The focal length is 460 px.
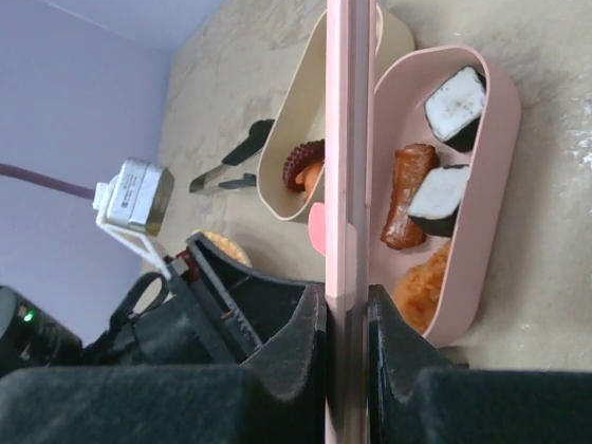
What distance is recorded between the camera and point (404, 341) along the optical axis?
0.297ft

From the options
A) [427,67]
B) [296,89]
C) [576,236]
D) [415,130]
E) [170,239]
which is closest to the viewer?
[576,236]

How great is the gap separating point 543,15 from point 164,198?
0.867 feet

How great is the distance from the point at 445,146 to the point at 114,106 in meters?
0.71

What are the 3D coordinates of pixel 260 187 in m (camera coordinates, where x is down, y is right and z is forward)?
(-0.032, -0.031, 0.432)

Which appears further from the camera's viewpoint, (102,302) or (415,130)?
(102,302)

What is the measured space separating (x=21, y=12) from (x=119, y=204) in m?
0.69

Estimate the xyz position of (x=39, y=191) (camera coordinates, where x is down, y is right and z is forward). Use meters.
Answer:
(-0.048, -0.400, 0.776)

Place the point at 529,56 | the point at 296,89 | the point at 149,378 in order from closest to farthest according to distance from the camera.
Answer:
the point at 149,378 → the point at 529,56 → the point at 296,89

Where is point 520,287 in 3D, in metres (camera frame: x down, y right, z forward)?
(0.037, 0.129, 0.249)

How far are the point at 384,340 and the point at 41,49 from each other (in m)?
0.89

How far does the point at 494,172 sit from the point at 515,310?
0.08 metres

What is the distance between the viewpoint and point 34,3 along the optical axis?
2.644 ft

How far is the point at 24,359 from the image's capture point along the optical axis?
0.755 ft

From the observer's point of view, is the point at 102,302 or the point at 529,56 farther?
the point at 102,302

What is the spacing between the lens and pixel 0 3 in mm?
781

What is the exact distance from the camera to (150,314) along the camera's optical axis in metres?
0.28

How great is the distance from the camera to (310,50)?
0.41 m

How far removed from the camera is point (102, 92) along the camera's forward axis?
33.43 inches

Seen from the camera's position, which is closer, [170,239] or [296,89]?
[296,89]

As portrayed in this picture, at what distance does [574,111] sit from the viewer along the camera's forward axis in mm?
240

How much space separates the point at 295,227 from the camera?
17.86 inches

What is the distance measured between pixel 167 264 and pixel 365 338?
0.20 metres
